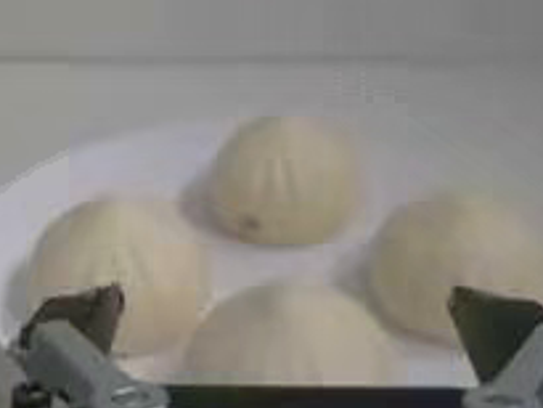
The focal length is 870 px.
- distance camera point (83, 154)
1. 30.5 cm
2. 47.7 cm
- 2.
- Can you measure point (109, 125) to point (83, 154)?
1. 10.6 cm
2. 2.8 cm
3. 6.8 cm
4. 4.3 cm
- 1.
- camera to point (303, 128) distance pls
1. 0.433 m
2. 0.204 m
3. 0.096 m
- 1.
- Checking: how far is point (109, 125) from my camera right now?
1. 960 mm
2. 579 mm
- 2.
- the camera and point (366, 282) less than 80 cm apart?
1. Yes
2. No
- 1.
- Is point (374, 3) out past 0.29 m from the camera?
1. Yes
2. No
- 1.
